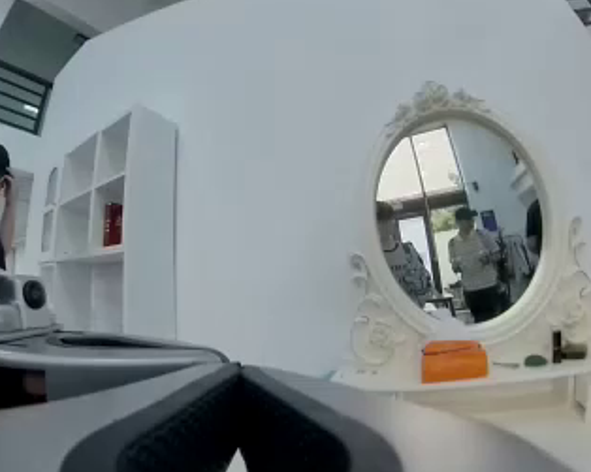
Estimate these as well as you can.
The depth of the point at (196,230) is 1.093m.
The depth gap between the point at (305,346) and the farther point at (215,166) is 0.251m.
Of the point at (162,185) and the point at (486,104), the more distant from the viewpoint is the point at (162,185).
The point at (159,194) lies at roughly 1.081m from the camera.
